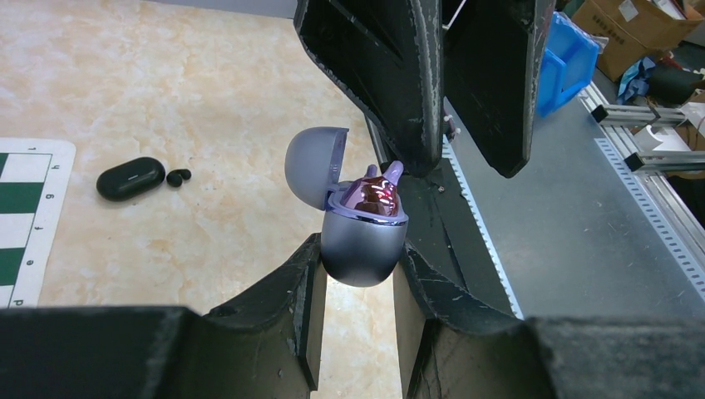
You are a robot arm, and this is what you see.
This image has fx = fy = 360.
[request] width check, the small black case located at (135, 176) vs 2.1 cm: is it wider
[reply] yes
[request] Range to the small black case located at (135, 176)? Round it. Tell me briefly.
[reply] 38 cm from the camera.
